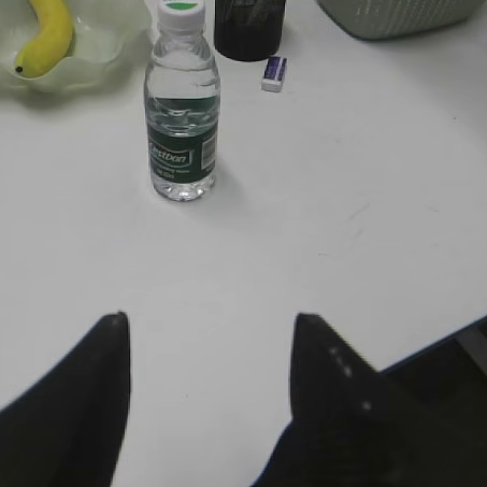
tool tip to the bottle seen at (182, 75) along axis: 26.6 centimetres.
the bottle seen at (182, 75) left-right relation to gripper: Left.
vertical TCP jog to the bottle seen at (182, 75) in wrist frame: Up 3.2 centimetres.
